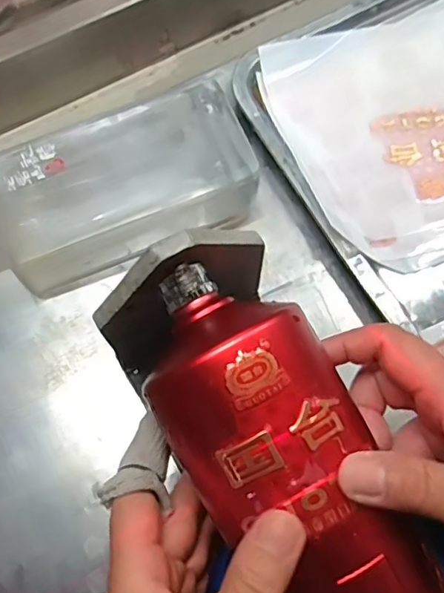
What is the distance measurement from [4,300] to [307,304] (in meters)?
0.211

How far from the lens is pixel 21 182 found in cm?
34.9

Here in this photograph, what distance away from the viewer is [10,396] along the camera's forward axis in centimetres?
34.9

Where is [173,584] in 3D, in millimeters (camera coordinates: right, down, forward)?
(-21, 121, 219)

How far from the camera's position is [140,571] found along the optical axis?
20.7 cm

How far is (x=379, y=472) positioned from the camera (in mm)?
205

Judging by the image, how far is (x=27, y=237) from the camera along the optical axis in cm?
33.6

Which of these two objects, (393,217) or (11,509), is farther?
(393,217)

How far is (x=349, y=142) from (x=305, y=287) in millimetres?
120

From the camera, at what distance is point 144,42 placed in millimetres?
454

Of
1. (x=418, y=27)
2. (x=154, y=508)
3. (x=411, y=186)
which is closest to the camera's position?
(x=154, y=508)

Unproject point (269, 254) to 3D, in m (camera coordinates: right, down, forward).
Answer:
(0.033, -0.029, 0.384)

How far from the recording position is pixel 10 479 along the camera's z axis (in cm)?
32.9

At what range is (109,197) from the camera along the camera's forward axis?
1.149ft

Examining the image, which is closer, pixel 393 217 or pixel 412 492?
pixel 412 492

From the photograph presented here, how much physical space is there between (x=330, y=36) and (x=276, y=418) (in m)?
0.338

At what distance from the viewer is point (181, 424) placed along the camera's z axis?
0.753ft

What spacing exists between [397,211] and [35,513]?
315 millimetres

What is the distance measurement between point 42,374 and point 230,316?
0.555ft

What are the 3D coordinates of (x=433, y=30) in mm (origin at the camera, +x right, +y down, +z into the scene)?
(162, -204, 447)

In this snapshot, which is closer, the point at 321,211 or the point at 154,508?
the point at 154,508

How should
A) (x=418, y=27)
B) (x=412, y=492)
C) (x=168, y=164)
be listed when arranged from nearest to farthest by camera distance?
(x=412, y=492)
(x=168, y=164)
(x=418, y=27)

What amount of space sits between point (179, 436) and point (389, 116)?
0.306 m
